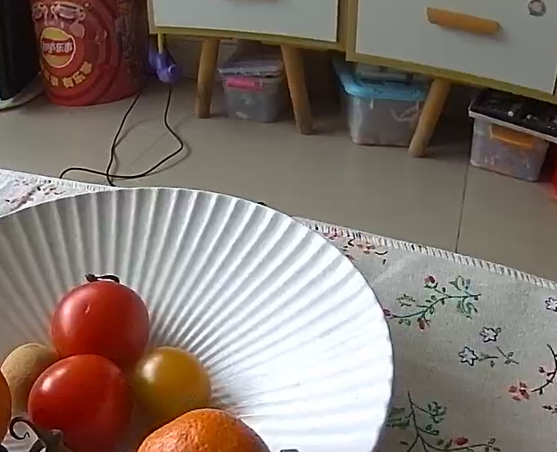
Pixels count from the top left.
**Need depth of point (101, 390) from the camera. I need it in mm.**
188

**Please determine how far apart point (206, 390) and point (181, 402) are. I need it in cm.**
1.0

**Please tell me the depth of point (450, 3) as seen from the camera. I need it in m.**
0.939

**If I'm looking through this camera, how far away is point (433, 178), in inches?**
42.2

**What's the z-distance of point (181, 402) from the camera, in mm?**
199

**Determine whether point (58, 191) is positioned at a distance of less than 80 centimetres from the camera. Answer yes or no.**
Yes

